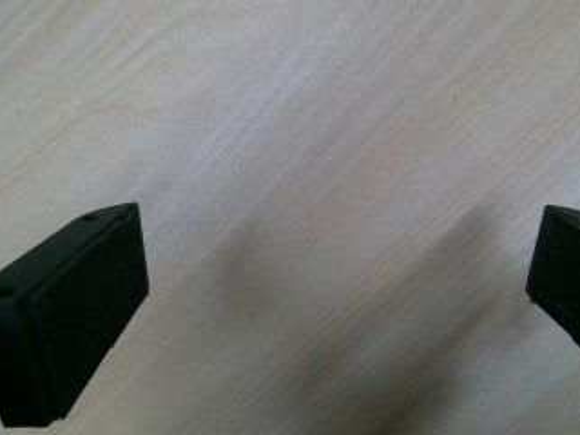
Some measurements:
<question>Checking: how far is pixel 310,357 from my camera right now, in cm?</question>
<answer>11.7 centimetres</answer>
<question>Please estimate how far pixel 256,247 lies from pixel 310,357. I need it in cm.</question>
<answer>3.7 centimetres</answer>
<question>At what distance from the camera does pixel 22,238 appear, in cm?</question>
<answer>13.2 centimetres</answer>
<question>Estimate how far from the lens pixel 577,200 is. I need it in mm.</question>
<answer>107 millimetres</answer>
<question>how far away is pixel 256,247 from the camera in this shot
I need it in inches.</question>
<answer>4.7 inches</answer>
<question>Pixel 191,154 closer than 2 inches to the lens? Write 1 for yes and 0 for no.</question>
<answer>0</answer>
